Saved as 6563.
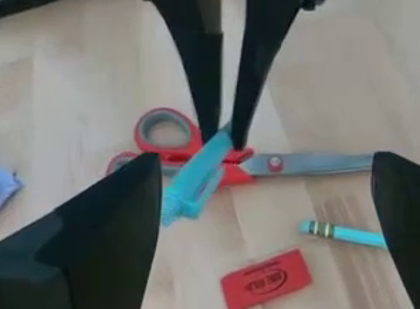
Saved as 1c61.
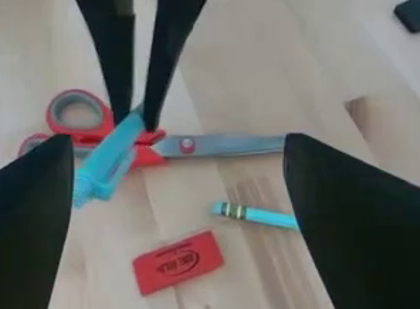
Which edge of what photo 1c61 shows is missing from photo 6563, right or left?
right

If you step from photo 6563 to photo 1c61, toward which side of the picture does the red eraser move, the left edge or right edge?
left edge

